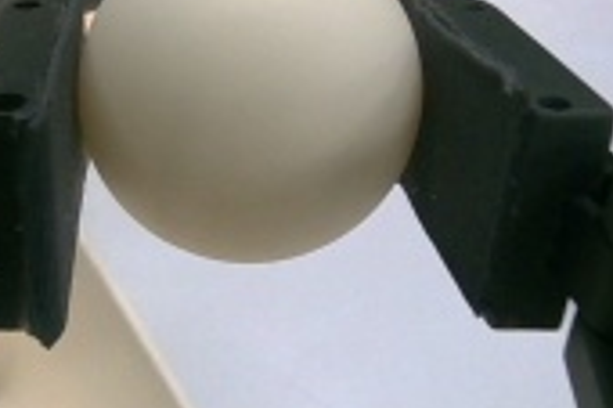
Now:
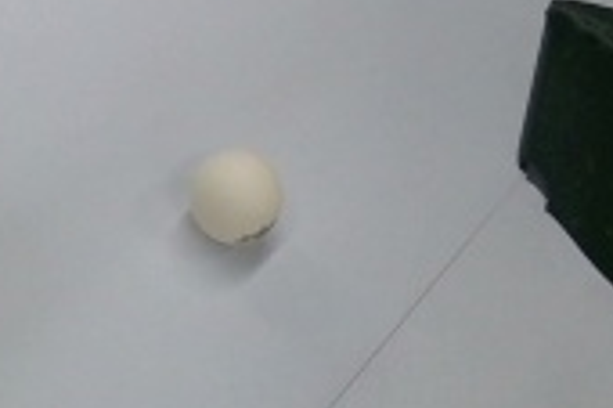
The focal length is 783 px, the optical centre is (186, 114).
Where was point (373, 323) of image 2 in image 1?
out of view
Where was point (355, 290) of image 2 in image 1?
out of view
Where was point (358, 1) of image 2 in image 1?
out of view
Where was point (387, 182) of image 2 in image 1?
out of view
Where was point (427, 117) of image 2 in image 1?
out of view
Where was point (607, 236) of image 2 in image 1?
on the gripper
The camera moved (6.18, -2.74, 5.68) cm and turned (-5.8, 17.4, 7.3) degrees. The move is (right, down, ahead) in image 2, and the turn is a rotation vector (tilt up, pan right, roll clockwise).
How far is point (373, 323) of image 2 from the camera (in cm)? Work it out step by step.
In image 1: out of view, so can't triangulate
Estimated depth ≈ 32.8 cm
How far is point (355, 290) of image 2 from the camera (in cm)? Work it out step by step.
In image 1: out of view, so can't triangulate
Estimated depth ≈ 33.7 cm
